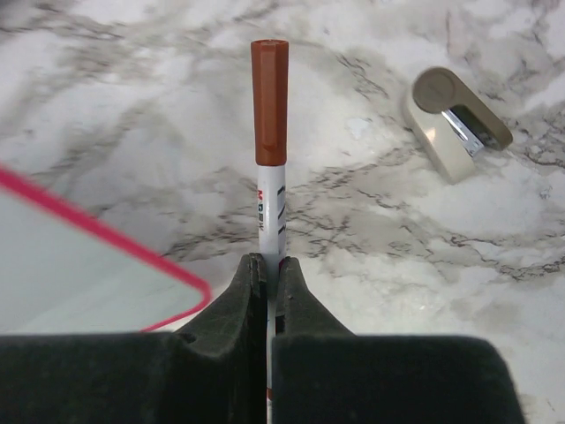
Please compare pixel 240,168 and pixel 109,365 and say which is nearer to the camera.
Answer: pixel 109,365
Can you tell how far pixel 101,231 is from the camera? A rough figure will do.
Answer: 17 cm
Find the depth of pixel 540,279. A rough figure will do.
Answer: 24 cm
Pixel 436,69 — depth? A rough figure will do.
Answer: 21 cm
Camera distance of pixel 172,246? A rough figure will do.
Answer: 28 cm
Less than 20 cm from the camera: is that where pixel 220,41 is? Reply YES or NO.
Answer: NO
Can you measure pixel 109,365 to pixel 172,246? A rough figure will do.
Answer: 26 cm
